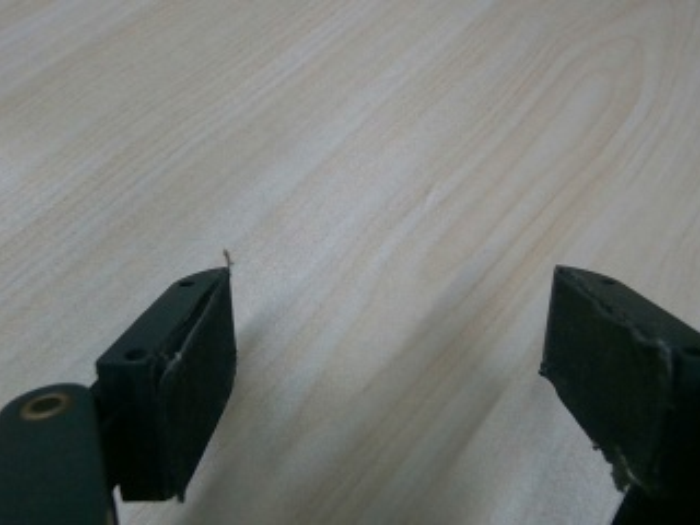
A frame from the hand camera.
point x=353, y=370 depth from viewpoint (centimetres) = 11.4
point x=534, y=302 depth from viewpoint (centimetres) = 12.5
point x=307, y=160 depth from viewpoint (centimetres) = 13.6
